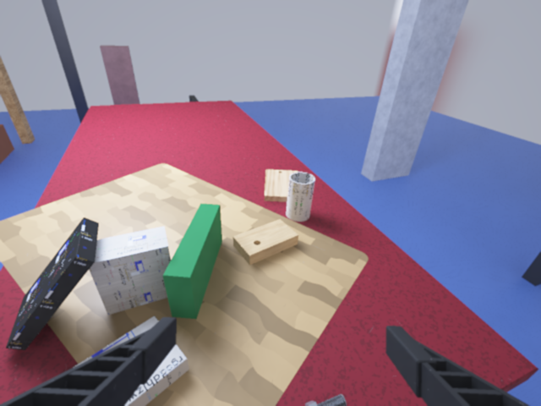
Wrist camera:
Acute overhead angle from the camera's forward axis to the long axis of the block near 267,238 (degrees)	54°
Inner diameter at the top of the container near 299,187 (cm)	4.7 cm
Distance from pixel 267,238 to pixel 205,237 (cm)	13.0 cm
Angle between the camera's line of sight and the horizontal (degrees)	32°
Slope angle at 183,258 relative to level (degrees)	0°
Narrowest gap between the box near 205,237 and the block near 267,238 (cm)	2.2 cm
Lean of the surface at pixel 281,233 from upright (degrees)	90°
